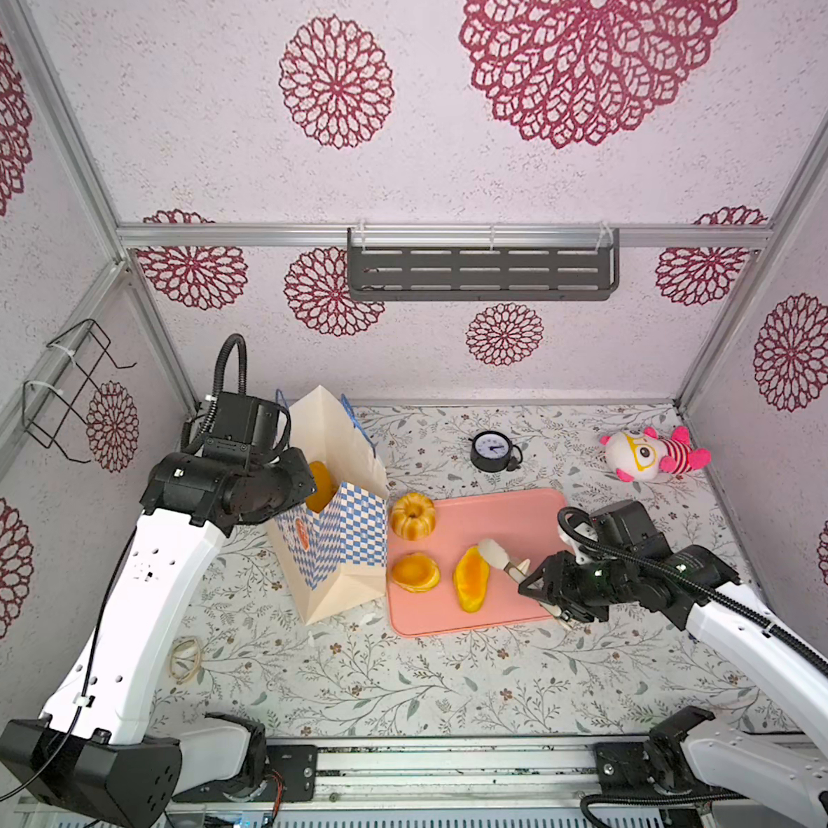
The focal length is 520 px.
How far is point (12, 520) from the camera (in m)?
0.73
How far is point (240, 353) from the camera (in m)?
0.63
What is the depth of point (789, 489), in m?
0.96
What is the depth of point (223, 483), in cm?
47.5
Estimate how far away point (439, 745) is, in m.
0.79
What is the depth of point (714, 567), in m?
0.55
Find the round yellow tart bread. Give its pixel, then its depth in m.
(416, 572), 0.907 m
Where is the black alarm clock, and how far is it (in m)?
(492, 451), 1.115 m
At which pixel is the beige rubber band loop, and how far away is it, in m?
(182, 639), 0.856 m
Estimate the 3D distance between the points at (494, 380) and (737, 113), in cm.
64.4
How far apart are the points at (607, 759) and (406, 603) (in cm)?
38.1
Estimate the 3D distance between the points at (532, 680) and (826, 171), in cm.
95.6
